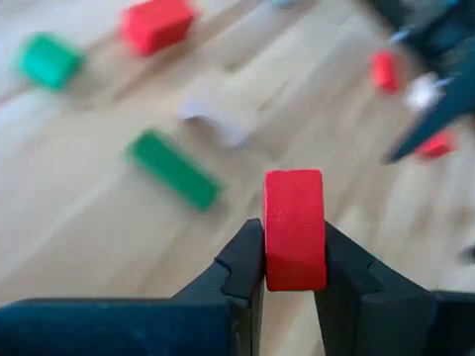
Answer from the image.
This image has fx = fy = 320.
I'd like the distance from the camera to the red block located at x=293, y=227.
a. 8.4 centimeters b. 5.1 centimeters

a.

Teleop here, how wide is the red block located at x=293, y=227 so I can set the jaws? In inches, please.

0.6 inches

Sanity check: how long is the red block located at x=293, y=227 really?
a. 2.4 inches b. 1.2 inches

b.

